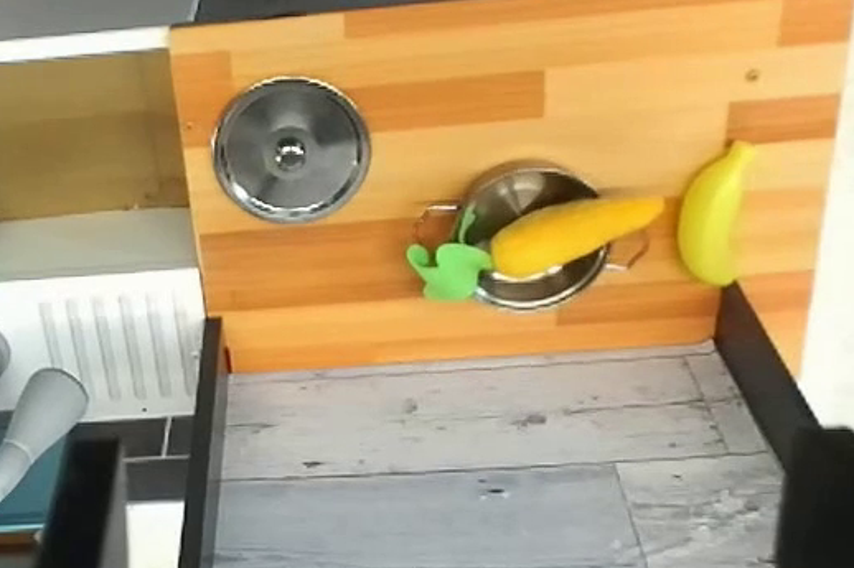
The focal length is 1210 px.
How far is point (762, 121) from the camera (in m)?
0.735
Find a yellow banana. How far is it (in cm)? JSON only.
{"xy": [711, 200], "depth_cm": 74.9}
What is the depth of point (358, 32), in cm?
71.7
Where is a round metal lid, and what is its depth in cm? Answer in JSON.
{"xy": [294, 139], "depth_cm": 75.1}
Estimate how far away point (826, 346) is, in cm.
141.8
